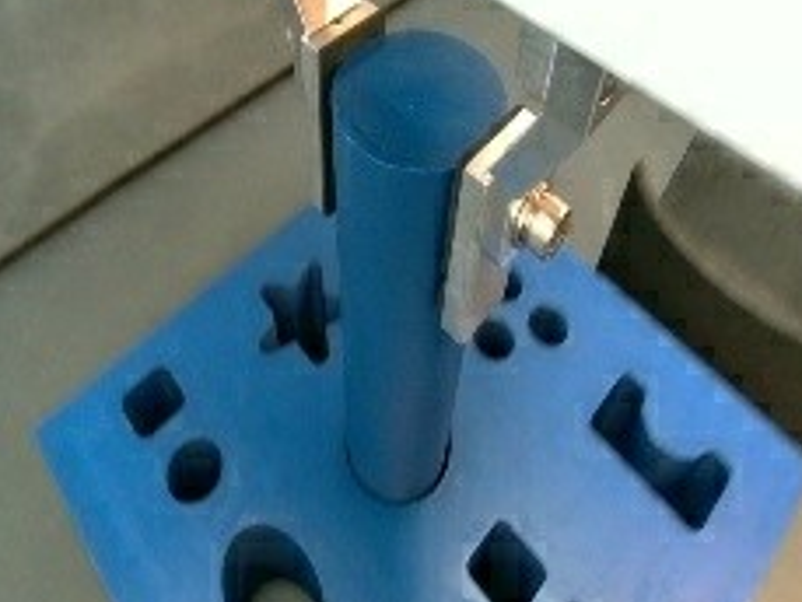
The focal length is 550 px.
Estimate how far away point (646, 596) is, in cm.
19.7
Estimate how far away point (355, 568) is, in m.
0.20
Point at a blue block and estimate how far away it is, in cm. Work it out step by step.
Location: (607, 516)
Edge pixels: (68, 504), (796, 504)
Apparent size = 796 - 68 = 728 px
Real size ≈ 28.5 cm
Depth = focal length × real size / apparent size = 550 × 28.5 / 728 = 21.5 cm
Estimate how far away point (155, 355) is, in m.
0.24
